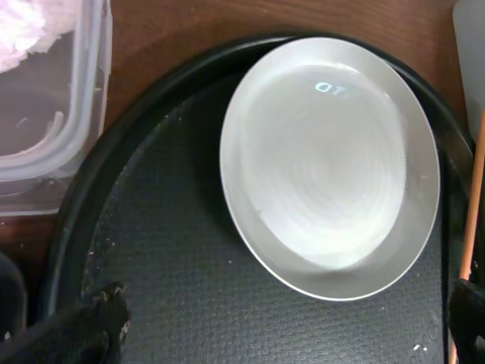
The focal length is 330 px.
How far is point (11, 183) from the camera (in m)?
0.169
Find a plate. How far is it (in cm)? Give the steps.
Position in the image: (329, 180)
Edge pixels: (301, 40), (357, 299)
Apparent size = sqrt((357 - 301)**2 + (299 - 40)**2) = 265 px
Physical size ~ 18.6 cm
Depth = focal length * physical size / apparent size = 330 * 18.6 / 265 = 23.2 cm
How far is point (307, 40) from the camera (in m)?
0.231
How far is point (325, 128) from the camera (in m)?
0.253
